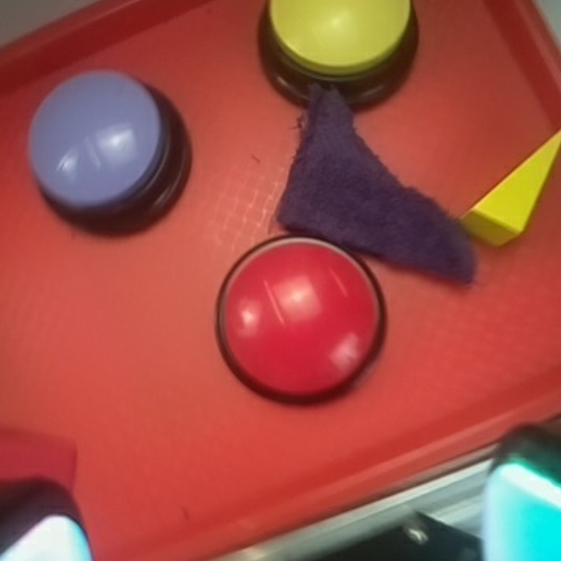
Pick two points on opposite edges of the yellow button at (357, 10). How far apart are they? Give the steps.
Actual size ≈ 7.1 cm
Opposite edges: (270, 10), (410, 10)
Apparent size = 410 - 270 = 140 px
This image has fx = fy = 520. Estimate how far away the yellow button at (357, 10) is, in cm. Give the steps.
Distance = focal length × actual size / apparent size = 520 × 7.1 / 140 = 26.4 cm
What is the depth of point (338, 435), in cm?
27.0
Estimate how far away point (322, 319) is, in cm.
25.0
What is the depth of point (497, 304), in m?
0.27
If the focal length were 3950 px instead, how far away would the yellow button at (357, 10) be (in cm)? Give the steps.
Distance = focal length × actual size / apparent size = 3950 × 7.1 / 140 = 200.3 cm
